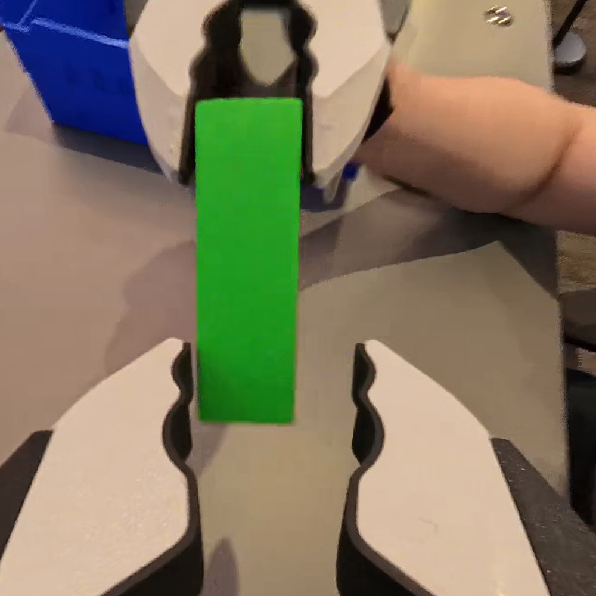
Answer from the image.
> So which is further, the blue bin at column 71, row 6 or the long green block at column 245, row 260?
blue bin
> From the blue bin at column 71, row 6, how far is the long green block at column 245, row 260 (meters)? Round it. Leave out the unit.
0.46
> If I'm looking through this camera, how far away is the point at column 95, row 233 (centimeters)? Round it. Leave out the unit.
41
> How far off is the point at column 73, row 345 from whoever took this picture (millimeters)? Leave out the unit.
354
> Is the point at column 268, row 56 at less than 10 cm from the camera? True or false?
False
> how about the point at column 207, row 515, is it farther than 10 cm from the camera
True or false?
True
